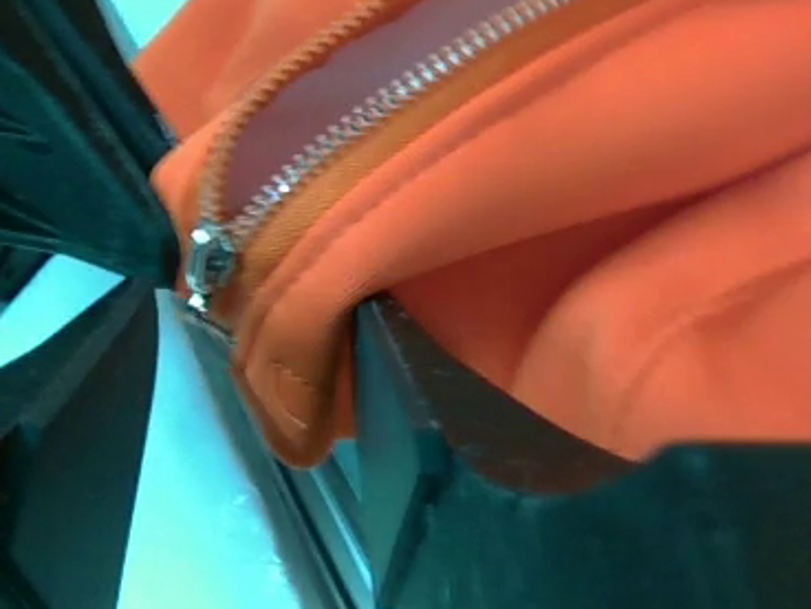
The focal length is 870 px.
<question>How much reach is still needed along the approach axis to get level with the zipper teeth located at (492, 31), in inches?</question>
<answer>1.0</answer>
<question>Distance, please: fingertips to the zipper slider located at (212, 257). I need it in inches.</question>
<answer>0.4</answer>
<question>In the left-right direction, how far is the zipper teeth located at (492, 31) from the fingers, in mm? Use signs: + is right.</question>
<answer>38</answer>
